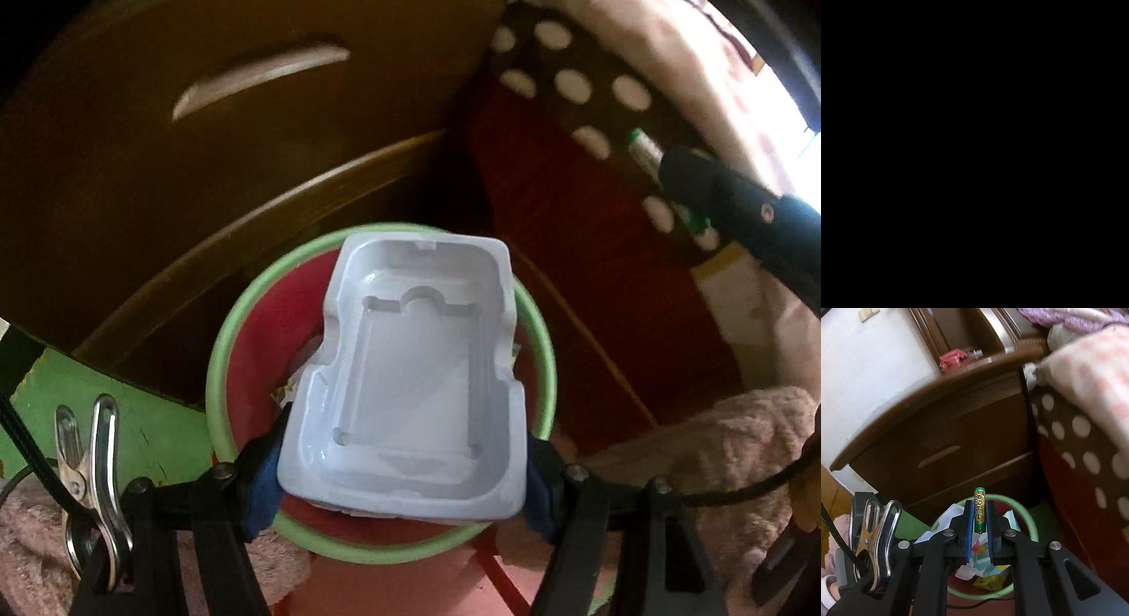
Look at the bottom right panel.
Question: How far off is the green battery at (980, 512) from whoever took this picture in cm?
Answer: 11.3 cm

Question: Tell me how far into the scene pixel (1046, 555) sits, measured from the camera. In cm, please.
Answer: 5.9 cm

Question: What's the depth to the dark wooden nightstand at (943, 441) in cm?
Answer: 25.6 cm

